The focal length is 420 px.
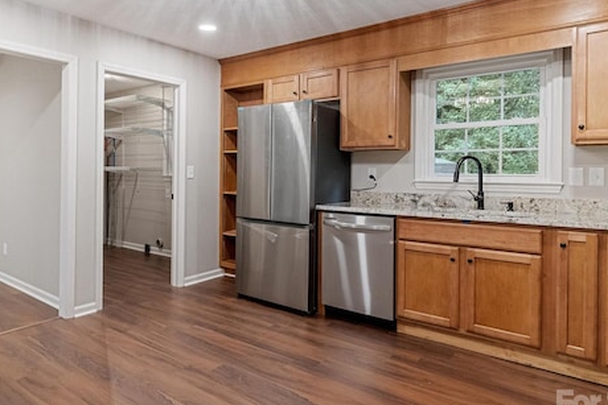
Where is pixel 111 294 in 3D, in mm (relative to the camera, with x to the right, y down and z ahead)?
(-1888, 903, 4014)

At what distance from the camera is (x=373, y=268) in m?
3.39

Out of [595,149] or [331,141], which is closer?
[595,149]

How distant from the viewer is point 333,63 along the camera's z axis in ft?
12.8

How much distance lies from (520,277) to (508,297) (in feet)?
0.51

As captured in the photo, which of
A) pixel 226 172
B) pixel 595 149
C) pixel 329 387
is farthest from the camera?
pixel 226 172

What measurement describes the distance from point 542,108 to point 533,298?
142cm

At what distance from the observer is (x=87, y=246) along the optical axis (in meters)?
3.47

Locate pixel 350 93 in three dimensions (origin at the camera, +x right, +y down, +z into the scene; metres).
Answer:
(0.41, -0.99, 3.80)

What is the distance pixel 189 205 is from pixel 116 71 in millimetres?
1533

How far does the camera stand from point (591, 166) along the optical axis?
9.99ft

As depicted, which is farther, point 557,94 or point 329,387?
point 557,94

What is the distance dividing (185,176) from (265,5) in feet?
6.51

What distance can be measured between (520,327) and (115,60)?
376 centimetres

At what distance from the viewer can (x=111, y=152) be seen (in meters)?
6.57

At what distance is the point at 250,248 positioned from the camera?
403 centimetres

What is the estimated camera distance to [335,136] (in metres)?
3.88

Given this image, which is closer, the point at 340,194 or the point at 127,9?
the point at 127,9

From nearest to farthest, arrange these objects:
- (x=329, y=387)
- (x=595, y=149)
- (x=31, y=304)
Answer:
(x=329, y=387), (x=595, y=149), (x=31, y=304)

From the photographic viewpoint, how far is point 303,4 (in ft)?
10.2

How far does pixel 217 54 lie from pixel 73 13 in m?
1.59

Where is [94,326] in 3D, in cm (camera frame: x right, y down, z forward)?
(-165, 97, 321)

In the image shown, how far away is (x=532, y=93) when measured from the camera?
3.31 metres
